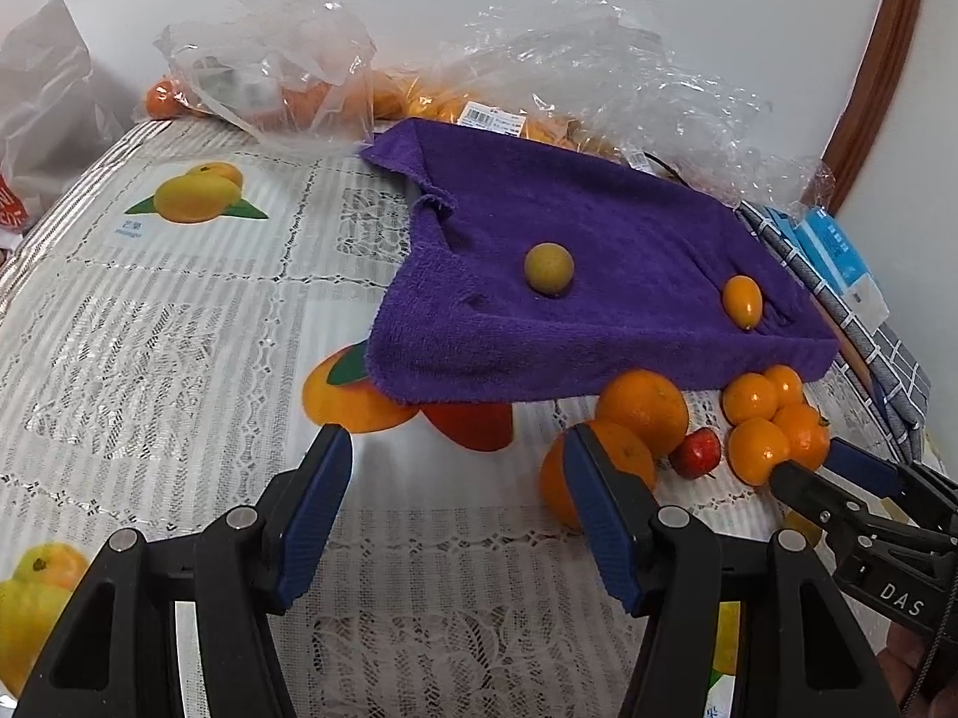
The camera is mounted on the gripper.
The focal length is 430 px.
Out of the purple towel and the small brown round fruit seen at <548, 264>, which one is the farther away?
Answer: The small brown round fruit.
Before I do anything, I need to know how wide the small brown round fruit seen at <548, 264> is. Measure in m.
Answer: 0.026m.
